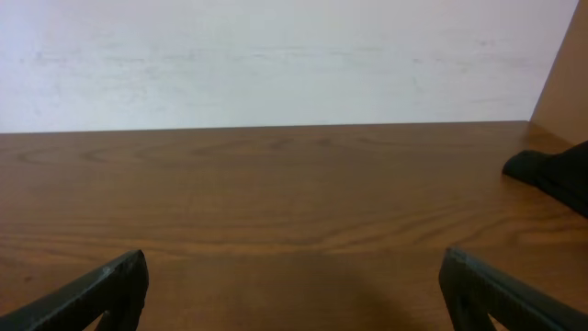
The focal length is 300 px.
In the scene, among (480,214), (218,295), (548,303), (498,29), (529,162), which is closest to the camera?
(548,303)

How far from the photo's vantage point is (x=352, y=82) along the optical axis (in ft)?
1.901

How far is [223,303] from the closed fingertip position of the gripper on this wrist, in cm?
20.8

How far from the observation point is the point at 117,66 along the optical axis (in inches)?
21.31

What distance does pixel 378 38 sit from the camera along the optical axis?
0.544m

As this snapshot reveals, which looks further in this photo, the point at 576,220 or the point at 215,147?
the point at 215,147

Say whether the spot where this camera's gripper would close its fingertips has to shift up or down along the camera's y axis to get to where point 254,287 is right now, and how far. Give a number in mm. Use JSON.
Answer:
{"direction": "down", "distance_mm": 83}

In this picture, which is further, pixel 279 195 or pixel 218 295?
pixel 279 195

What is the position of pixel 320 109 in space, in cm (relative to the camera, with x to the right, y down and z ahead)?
(5.8, -11.0, 60.2)

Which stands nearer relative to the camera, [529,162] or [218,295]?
[218,295]

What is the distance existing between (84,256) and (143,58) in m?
0.368

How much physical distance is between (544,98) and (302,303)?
26.20 inches

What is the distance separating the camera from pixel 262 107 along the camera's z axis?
593 mm

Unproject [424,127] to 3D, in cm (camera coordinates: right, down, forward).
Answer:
(27.2, -7.6, 61.0)

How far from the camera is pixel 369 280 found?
0.958 feet

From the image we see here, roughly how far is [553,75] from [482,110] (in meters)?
0.138

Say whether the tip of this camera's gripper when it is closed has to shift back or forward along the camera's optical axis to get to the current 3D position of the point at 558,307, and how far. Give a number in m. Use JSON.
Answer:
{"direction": "back", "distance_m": 0.035}

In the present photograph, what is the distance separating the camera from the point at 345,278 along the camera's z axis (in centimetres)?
29.5

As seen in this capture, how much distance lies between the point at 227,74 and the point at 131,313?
0.523 m

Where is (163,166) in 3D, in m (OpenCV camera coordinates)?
(-0.206, 0.004, 0.478)

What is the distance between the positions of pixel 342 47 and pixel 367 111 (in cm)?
13.9

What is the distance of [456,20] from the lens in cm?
53.7

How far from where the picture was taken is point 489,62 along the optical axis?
1.892 feet

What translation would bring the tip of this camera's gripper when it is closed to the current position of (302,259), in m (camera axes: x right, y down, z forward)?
(0.012, 0.066, 0.220)

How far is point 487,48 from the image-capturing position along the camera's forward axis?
0.563 m

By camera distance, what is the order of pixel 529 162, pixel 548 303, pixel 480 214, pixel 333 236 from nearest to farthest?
1. pixel 548 303
2. pixel 333 236
3. pixel 480 214
4. pixel 529 162

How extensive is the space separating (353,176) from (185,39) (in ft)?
1.237
